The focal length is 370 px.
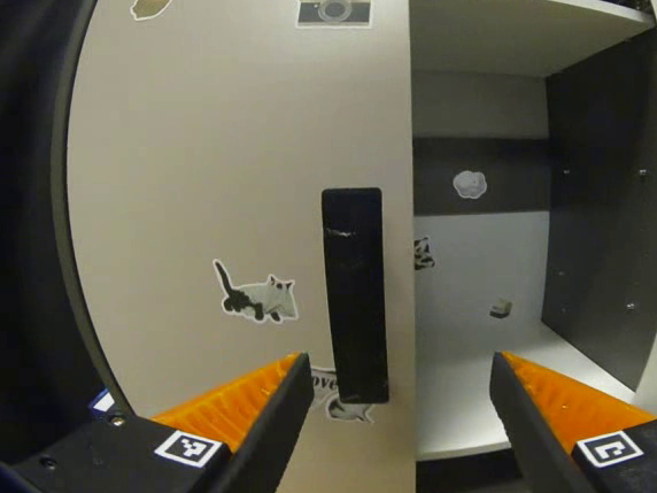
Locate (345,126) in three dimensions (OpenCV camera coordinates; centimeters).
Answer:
(0.8, -7.9, 20.4)

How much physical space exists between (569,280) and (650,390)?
0.800ft

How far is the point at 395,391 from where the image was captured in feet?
0.81

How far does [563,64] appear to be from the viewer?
372 mm

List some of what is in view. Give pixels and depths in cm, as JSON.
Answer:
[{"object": "black vertical handle", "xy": [355, 297], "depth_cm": 18.8}]

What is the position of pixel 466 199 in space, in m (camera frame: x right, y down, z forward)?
(0.209, -0.079, 0.523)

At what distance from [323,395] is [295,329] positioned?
0.215 ft

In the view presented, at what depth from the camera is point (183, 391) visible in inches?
10.45

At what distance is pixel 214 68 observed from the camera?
0.20 m

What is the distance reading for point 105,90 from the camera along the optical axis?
0.696ft

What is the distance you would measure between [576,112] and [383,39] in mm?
369

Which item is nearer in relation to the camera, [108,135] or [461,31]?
[108,135]

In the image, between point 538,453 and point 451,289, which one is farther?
point 451,289

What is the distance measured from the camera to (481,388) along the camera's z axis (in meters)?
0.40

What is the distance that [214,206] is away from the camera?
22.3cm

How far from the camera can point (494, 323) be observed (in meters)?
0.57

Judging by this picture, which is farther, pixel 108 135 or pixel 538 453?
pixel 108 135

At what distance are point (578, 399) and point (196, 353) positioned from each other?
9.50 inches
